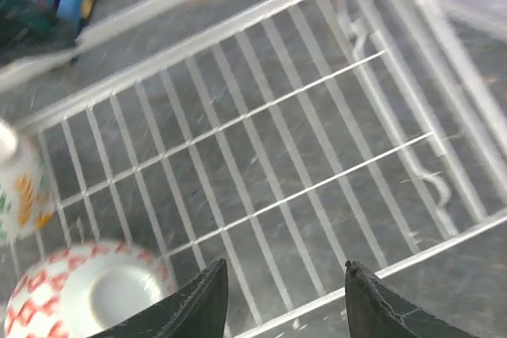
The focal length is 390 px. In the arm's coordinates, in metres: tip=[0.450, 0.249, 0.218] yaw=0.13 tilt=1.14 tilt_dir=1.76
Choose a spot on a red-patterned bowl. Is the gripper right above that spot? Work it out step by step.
Red-patterned bowl: at (86, 288)
Going straight down, the gripper lands at: (313, 305)
Error right in the picture ≈ -0.132 m
Error up in the picture ≈ 0.003 m
Picture right, in the arm's axes = (cos(yaw), sin(yaw)) = (cos(0.13), sin(0.13)) = (0.992, 0.130)
Picture up, in the arm's axes = (-sin(yaw), cos(yaw)) = (-0.130, 0.992)
Move = error right × picture right + error up × picture up = -0.132 × (0.992, 0.130) + 0.003 × (-0.130, 0.992) = (-0.131, -0.014) m
New position = tip + move = (0.450, 0.249) + (-0.131, -0.014) = (0.319, 0.235) m
Length of the move = √((-0.131)² + (-0.014)²) = 0.132 m
Lined up (within 0.02 m)? 0.132 ≥ 0.02, so no
